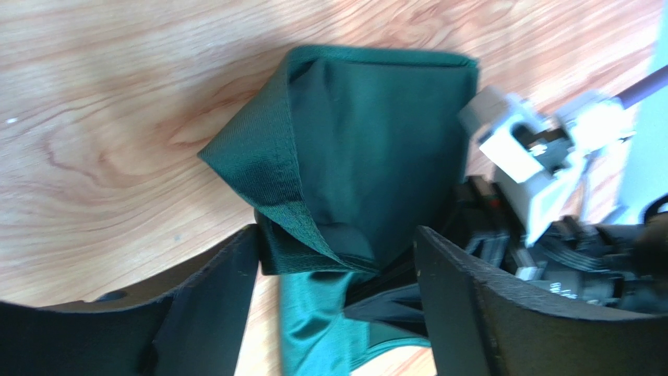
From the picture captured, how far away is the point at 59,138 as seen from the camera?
13.1cm

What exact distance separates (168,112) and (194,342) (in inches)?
4.17

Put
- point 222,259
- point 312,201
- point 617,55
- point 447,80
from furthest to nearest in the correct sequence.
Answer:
point 617,55 > point 447,80 > point 312,201 > point 222,259

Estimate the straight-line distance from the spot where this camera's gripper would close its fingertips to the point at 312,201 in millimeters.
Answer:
61

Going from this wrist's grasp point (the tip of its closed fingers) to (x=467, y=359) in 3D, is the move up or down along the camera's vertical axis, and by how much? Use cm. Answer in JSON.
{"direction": "down", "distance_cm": 2.5}

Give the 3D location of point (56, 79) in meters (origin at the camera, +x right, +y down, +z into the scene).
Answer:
(-0.105, -0.042, 0.125)

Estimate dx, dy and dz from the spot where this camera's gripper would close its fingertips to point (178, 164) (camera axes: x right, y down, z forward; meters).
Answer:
(-0.075, -0.032, 0.010)

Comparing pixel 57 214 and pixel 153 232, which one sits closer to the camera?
pixel 57 214

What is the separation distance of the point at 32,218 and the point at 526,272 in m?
0.220

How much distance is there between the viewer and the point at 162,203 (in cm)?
16.1

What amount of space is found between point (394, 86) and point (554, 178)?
10.5 centimetres

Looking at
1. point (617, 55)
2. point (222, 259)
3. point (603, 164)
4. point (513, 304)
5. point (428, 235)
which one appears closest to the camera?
point (513, 304)

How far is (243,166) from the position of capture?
139 millimetres

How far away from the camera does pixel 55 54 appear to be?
122 millimetres

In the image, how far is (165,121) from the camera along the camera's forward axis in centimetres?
15.0

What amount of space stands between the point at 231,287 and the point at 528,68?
0.988 ft

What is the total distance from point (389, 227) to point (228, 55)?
0.523 feet

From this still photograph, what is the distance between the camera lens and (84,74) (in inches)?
5.08

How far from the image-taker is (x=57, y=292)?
0.489ft

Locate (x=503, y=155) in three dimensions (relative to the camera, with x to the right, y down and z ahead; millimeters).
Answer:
(79, -17, 161)

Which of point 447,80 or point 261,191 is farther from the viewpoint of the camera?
point 447,80

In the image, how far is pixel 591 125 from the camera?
0.152m

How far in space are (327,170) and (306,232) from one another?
7.3 centimetres

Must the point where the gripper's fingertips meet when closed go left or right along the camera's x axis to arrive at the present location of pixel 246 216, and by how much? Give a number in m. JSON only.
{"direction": "left", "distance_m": 0.051}

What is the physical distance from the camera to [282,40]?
0.166 metres

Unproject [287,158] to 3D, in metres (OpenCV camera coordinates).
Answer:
(-0.021, -0.013, 0.136)

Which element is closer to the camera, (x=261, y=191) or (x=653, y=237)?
(x=261, y=191)
